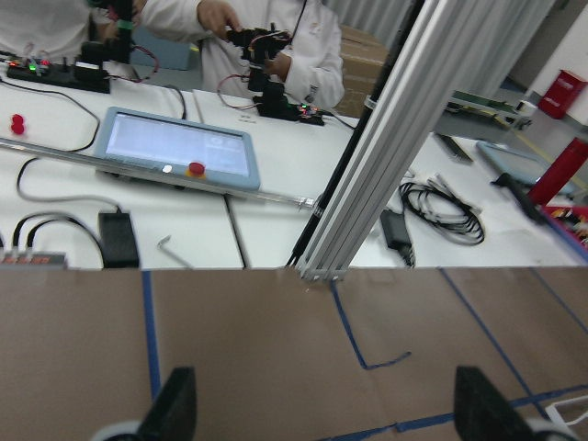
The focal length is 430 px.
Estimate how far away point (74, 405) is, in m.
0.387
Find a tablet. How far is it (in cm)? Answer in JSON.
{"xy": [152, 141], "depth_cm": 81.1}
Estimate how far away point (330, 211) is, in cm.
53.1
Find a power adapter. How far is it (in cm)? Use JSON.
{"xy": [117, 234], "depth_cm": 61.3}
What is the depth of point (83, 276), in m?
0.490
